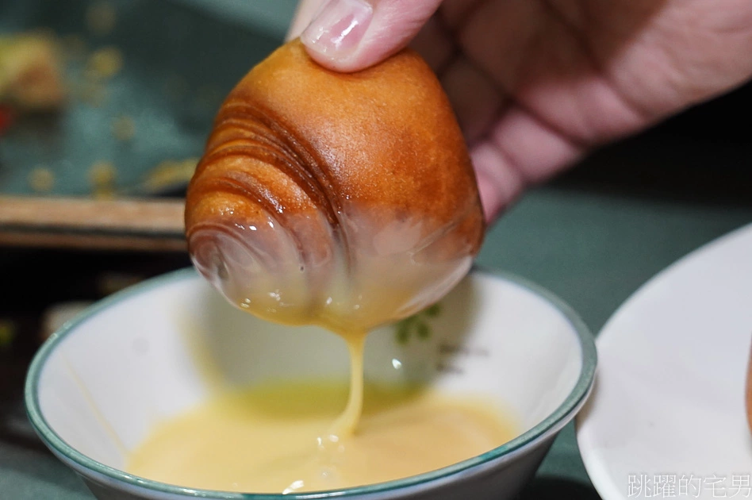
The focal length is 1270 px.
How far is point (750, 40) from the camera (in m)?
0.313
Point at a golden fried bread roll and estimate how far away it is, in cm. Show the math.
Position in the image: (335, 193)
Edges: (186, 209), (473, 178)
Size in pixels = √((473 − 186)² + (209 − 178)²) = 289 px
True size ≈ 5.4 cm
Distance from the camera = focal length × true size ÷ size in pixels = 1270 × 5.4 ÷ 289 = 23.7 cm
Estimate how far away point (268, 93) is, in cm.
23.9
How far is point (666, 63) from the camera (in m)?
0.322
